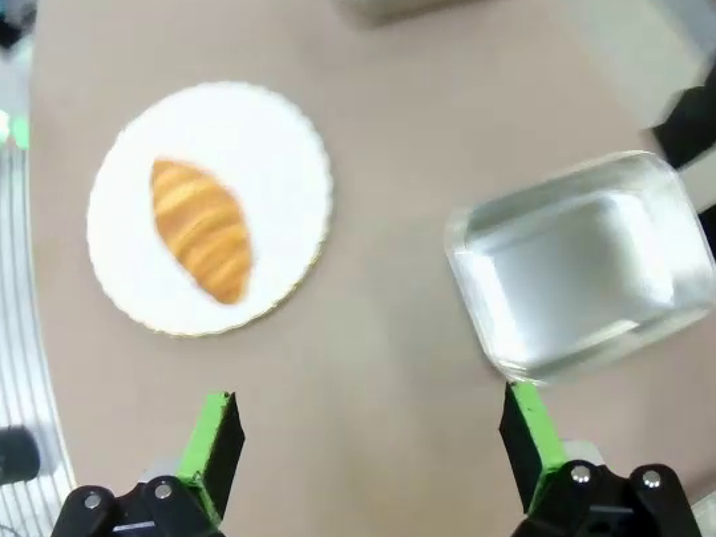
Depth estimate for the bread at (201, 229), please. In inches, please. roughly 13.5 inches
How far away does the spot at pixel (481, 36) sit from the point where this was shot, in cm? roughly 40.6 centimeters
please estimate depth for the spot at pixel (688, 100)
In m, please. roughly 0.845 meters
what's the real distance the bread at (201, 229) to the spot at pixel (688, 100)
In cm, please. roughly 105.3 centimeters
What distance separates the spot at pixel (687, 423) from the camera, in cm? roughly 31.4 centimeters
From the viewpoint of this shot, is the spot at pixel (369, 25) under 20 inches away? yes
